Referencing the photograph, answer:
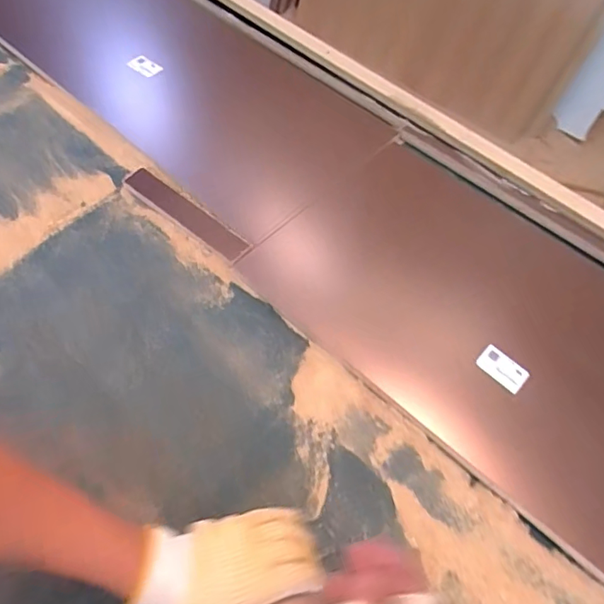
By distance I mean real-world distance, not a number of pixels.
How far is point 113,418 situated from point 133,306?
0.501 feet

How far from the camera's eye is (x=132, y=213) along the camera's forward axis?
73.7 cm

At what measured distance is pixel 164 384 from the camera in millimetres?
614

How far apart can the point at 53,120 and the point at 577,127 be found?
197.7 centimetres

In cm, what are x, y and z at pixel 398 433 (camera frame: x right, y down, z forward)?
(12.0, 16.3, 60.9)

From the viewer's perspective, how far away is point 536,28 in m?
1.856

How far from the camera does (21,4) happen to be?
3.400ft

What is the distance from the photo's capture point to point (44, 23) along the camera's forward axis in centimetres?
108.3

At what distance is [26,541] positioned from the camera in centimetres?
38.5

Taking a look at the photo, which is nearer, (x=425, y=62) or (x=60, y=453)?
(x=60, y=453)

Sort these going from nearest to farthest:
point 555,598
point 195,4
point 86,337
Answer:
point 555,598 < point 86,337 < point 195,4

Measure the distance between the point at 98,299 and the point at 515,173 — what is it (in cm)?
69.4

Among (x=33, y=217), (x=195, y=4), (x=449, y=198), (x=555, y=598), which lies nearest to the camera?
(x=555, y=598)

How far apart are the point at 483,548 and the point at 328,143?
0.820m

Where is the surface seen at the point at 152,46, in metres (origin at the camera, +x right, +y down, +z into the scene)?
(-0.375, -0.639, 1.185)

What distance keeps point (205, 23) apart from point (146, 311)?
74.9 cm

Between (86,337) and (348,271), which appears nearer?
(86,337)

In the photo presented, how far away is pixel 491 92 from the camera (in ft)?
6.722

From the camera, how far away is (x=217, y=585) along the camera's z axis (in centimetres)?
44.4

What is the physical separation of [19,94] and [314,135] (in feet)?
1.909

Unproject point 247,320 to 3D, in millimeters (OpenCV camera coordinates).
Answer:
(-75, 25, 662)

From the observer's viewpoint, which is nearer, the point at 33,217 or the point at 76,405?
the point at 76,405

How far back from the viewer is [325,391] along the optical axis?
62.7 centimetres
